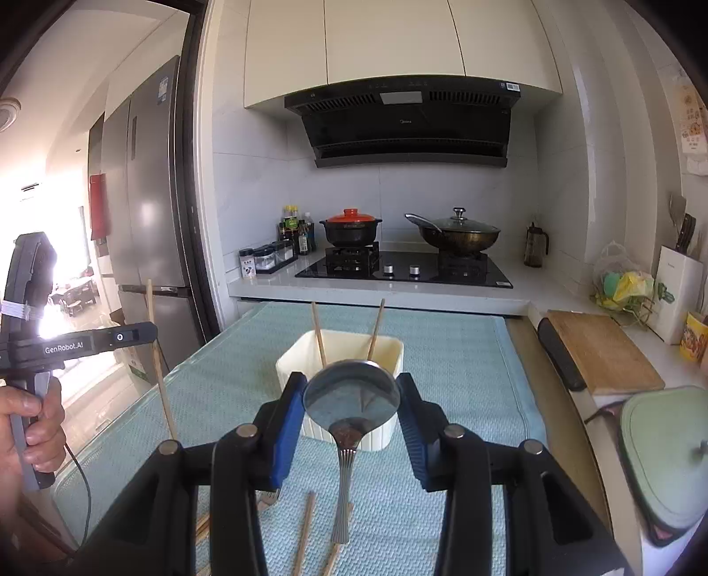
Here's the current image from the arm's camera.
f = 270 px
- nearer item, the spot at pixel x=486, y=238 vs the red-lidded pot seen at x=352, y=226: the spot at pixel x=486, y=238
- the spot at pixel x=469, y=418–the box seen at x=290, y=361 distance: 300 mm
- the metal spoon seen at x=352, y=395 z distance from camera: 104 mm
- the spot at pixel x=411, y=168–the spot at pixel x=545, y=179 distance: 634 mm
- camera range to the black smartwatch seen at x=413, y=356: not found
